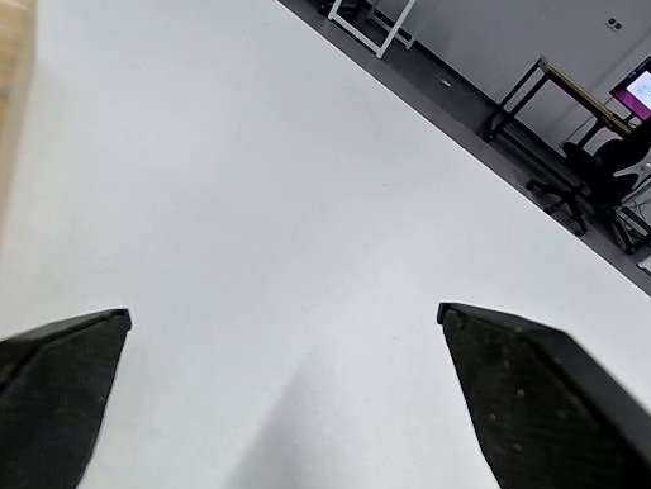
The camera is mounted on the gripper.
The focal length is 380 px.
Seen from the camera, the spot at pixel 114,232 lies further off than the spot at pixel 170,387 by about 26 mm.
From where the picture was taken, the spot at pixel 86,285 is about 122 mm away.
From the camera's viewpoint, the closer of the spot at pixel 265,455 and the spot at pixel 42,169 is the spot at pixel 265,455.
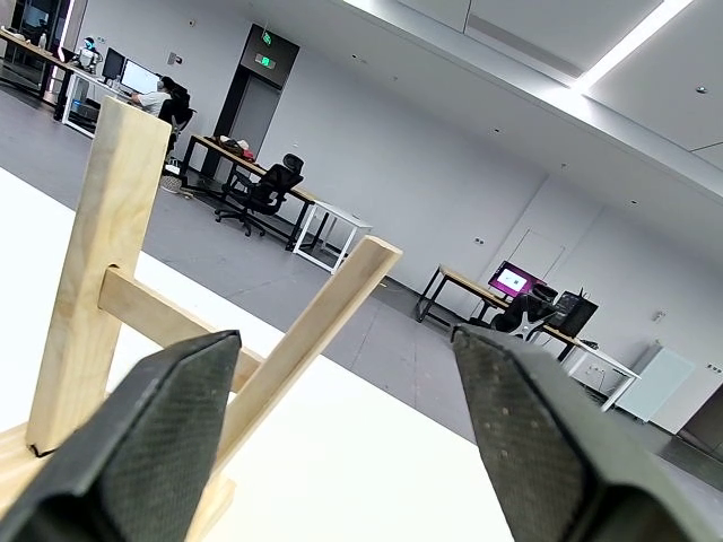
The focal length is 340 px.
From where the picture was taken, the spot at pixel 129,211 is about 201 mm away.
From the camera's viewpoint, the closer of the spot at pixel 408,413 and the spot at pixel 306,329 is the spot at pixel 306,329.
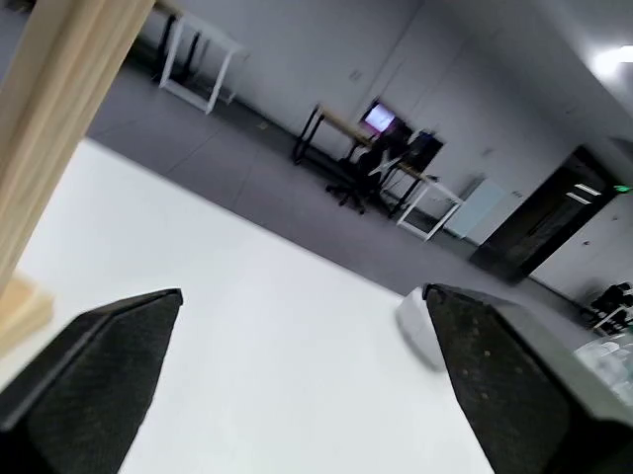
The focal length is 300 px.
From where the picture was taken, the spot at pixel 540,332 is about 63 mm away.
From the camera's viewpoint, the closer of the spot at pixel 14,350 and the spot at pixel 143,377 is the spot at pixel 143,377.
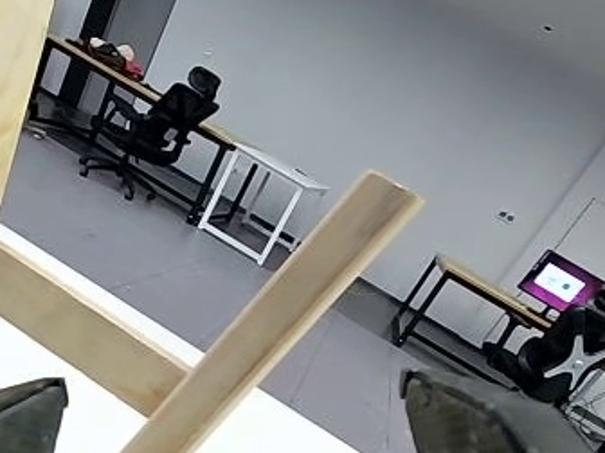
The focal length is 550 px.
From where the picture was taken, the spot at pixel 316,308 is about 169 mm away.
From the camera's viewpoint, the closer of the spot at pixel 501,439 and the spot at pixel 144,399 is the spot at pixel 501,439.
